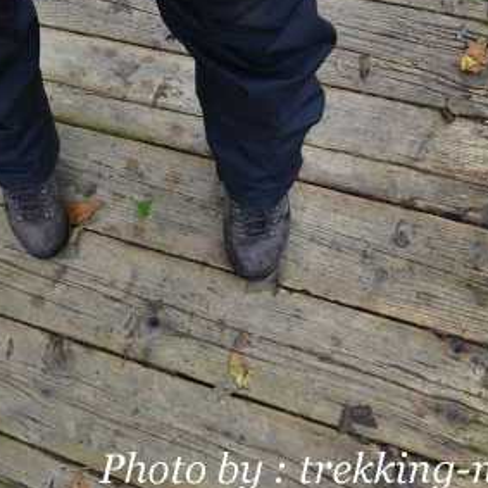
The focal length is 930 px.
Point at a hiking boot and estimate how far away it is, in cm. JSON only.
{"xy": [256, 238], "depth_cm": 150.2}
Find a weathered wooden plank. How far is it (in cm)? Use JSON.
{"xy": [319, 242], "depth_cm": 156.1}
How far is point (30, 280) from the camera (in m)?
1.622
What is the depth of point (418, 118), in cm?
162.0
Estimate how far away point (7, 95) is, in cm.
133.7
